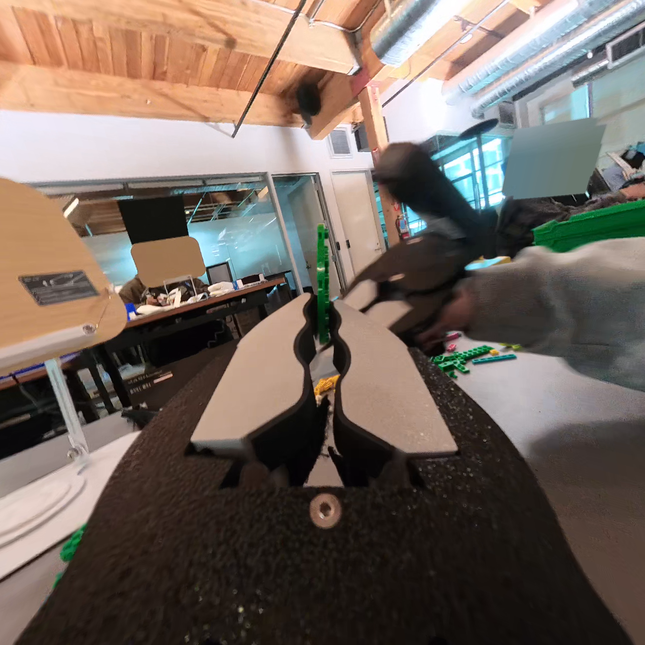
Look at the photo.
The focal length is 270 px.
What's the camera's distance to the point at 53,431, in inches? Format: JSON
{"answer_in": 55.4}
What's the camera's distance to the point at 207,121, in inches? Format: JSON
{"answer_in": 140.6}
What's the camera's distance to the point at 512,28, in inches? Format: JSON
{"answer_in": 154.7}
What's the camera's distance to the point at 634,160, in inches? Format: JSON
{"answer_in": 102.4}
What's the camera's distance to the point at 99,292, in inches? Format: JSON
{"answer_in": 14.8}
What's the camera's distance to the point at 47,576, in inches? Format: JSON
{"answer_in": 8.0}
